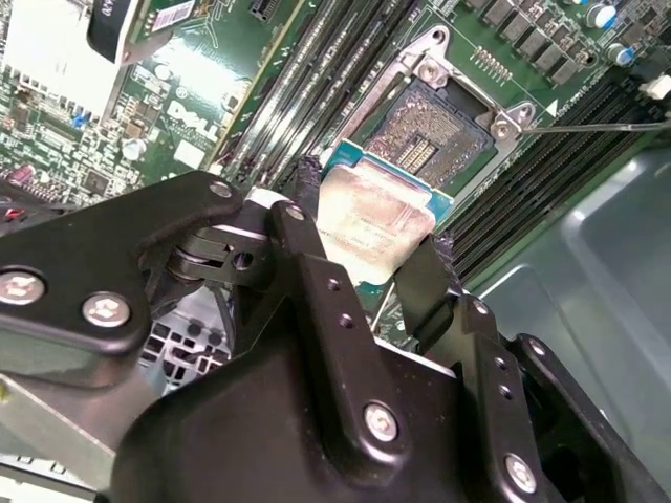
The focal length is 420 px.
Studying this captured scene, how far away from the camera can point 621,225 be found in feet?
0.665

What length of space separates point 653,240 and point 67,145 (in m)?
0.288

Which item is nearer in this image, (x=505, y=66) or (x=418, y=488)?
(x=418, y=488)

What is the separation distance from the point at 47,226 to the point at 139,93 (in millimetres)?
154

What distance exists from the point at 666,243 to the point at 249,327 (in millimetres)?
184

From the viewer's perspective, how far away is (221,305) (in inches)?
9.76

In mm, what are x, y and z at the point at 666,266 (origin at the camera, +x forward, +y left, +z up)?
(174, -141, -7)

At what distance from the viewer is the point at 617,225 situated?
20.5cm

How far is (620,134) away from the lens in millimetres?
201

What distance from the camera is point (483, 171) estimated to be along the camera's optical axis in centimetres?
21.5

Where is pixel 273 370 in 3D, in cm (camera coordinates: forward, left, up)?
(6.9, 1.0, -2.0)

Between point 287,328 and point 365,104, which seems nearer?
point 287,328

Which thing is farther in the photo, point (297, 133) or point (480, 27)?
point (297, 133)

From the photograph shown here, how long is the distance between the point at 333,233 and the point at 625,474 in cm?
9.9

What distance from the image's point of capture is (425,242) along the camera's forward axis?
5.91 inches

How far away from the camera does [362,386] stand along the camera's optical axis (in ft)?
0.215

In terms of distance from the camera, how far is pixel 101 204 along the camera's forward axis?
0.259ft

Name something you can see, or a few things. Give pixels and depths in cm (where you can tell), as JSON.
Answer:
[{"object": "thin metal lever rod", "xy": [598, 126]}, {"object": "cpu", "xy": [372, 225], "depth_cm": 14.6}]
